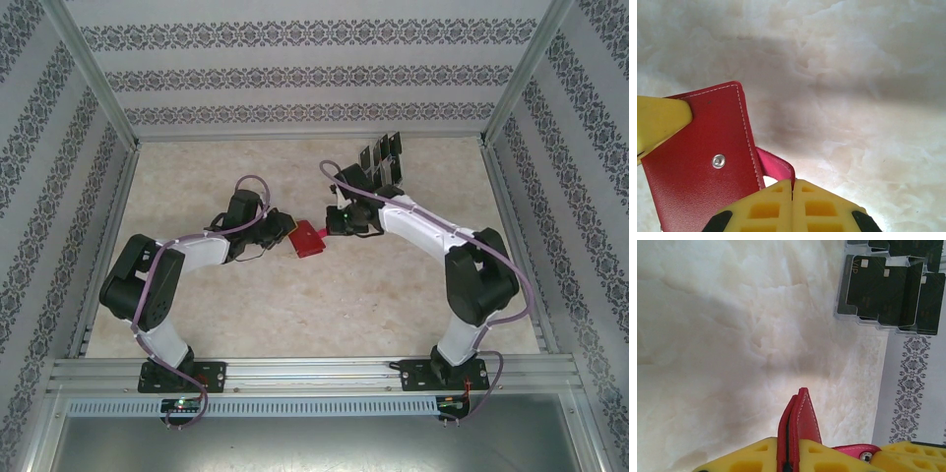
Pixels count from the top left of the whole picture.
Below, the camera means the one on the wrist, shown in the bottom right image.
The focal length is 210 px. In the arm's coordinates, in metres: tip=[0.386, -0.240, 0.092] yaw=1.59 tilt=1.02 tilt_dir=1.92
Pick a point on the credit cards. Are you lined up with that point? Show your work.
Credit cards: pixel (887, 285)
Going straight down, the gripper lands at: (688, 413)
Error right in the picture ≈ 0.257 m
Error up in the picture ≈ 0.116 m
Picture right, in the arm's axes = (cos(yaw), sin(yaw)) = (cos(1.59), sin(1.59)) = (-0.019, 1.000)
Picture up, in the arm's axes = (-sin(yaw), cos(yaw)) = (-1.000, -0.019)
Move = error right * picture right + error up * picture up = 0.257 * (-0.019, 1.000) + 0.116 * (-1.000, -0.019) = (-0.121, 0.255) m
New position = tip + move = (0.386, -0.240) + (-0.121, 0.255) = (0.265, 0.015) m
Distance to move = sqrt((-0.121)^2 + 0.255^2) = 0.282 m
Lined up (within 0.02 m)? 0.282 >= 0.02, so no
